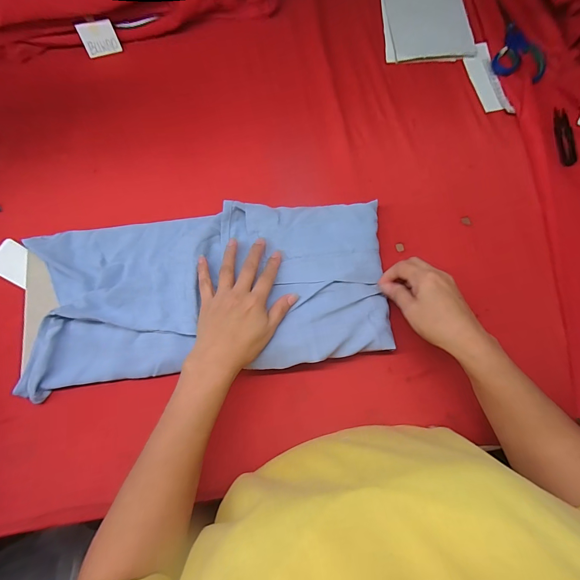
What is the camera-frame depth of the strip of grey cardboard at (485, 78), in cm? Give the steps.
Opposite edges: (479, 42), (509, 113)
True size across the line of sight ≈ 11.9 cm
Apparent size = √((509 − 479)² + (113 − 42)²) = 77 px
Focal length ≈ 320 px
Distance = focal length × true size / apparent size = 320 × 11.9 / 77 = 49.5 cm
